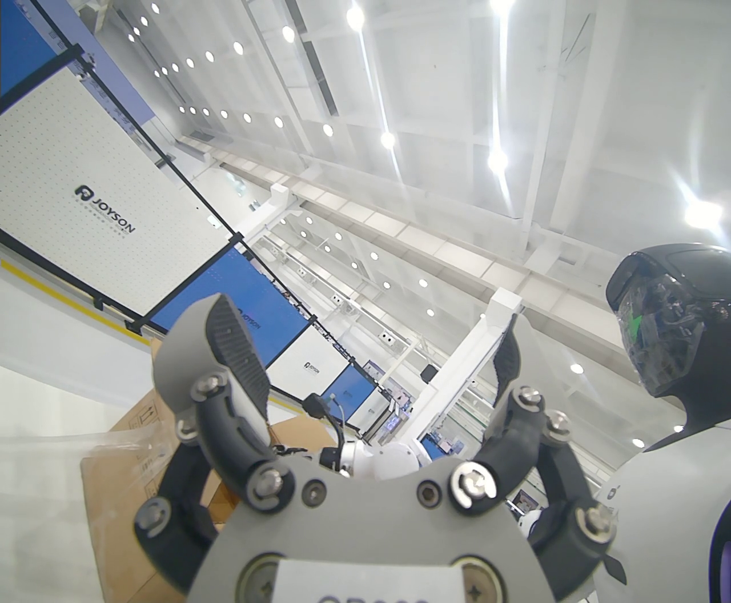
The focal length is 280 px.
Operator: Tell me if the surface at x=178, y=211 is farther away than the surface at x=410, y=195.
(A) No
(B) Yes
Robot: (A)
Operator: distance camera the surface at x=185, y=221
(A) 212 cm
(B) 133 cm
Robot: (A)
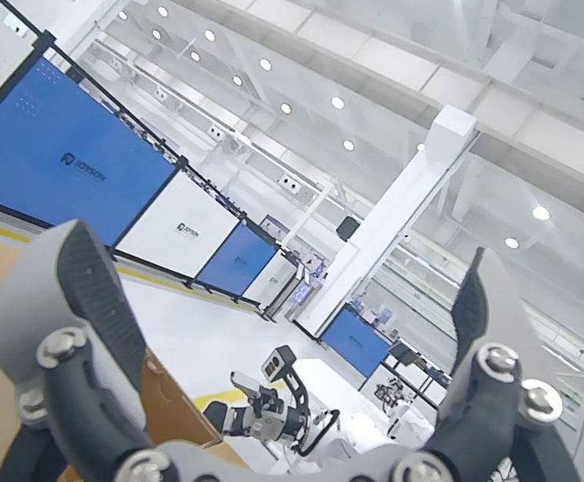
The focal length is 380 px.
Operator: Tell me if the surface at x=20, y=134 is farther away than the surface at x=172, y=242.
(A) Yes
(B) No
Robot: (B)
Operator: distance camera the surface at x=3, y=69
(A) 410 cm
(B) 95 cm
(C) 850 cm
(D) 198 cm
Robot: (D)
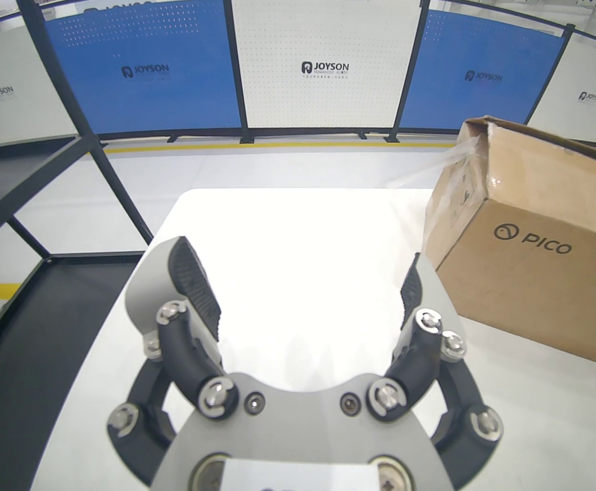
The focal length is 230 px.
Operator: Tell me if the box at x=516, y=259 is farther away than the surface at x=384, y=329.
(A) Yes
(B) No
Robot: (B)
Operator: distance camera the surface at x=428, y=164
(A) 192 cm
(B) 62 cm
(C) 90 cm
(D) 132 cm
Robot: (A)
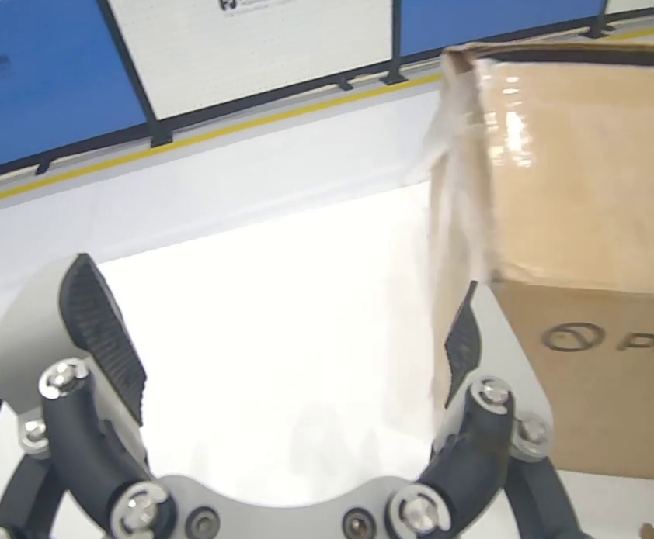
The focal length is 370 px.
Operator: Tell me if the surface at x=480, y=37 is farther away than the surface at x=317, y=393.
(A) Yes
(B) No
Robot: (A)
Operator: distance camera the surface at x=408, y=401
(A) 8 cm
(B) 27 cm
(C) 49 cm
(D) 15 cm
Robot: (B)
